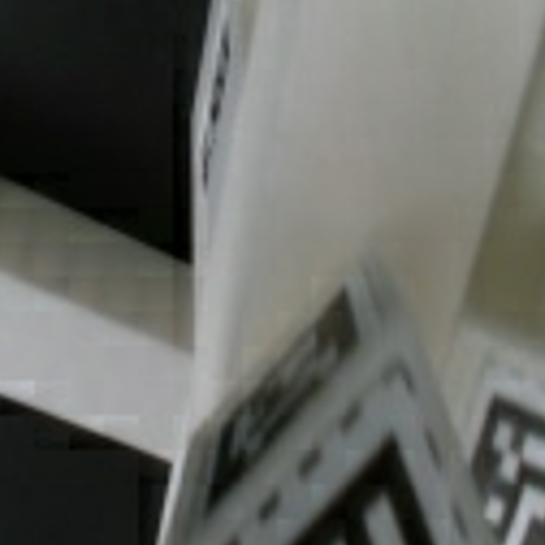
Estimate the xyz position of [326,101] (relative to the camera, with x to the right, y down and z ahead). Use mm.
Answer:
(7, -12, 87)

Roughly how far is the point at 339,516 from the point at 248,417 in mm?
19

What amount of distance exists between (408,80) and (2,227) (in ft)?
0.396

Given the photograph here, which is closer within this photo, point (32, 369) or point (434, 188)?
point (434, 188)

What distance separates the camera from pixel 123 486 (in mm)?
216

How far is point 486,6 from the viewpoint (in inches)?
3.41

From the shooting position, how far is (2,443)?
8.17 inches

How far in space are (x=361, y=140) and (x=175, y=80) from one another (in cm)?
10.6

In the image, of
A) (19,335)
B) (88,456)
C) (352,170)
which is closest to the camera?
(352,170)

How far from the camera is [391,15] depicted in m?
0.085

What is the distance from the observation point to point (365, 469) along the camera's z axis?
0.064m

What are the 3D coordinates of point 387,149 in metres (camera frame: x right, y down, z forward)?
(0.015, -0.009, 0.090)

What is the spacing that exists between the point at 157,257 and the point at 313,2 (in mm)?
116

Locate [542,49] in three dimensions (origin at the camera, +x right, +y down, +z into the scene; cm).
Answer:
(6.3, -2.9, 16.5)

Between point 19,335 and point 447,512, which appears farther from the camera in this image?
point 19,335

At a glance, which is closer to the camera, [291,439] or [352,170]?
[291,439]

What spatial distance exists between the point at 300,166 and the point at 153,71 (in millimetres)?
105

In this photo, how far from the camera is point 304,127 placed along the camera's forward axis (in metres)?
0.088

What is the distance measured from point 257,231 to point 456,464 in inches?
1.39

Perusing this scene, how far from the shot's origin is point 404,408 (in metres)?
0.064

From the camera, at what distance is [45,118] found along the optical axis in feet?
0.605

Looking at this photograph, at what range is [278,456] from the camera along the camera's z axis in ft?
0.211

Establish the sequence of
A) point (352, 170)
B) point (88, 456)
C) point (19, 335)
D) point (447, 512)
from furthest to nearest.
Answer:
1. point (88, 456)
2. point (19, 335)
3. point (352, 170)
4. point (447, 512)
